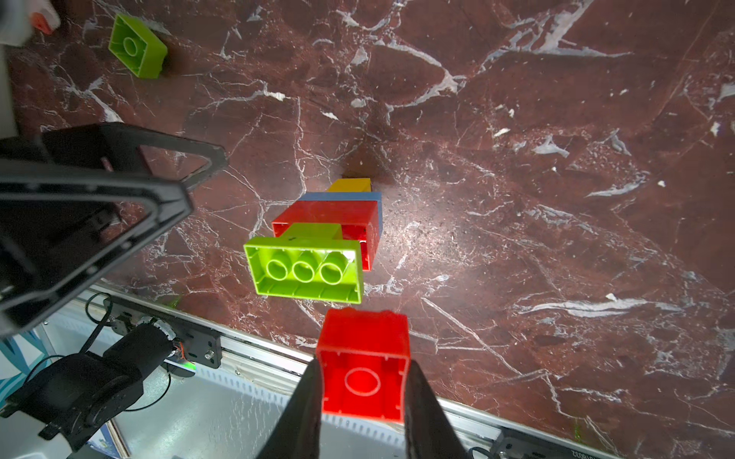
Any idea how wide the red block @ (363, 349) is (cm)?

Maybe 3.3 cm.

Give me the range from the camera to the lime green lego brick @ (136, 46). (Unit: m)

I'd estimate 0.231 m.

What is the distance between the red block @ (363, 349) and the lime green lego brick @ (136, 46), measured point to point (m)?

It comes to 0.312 m.

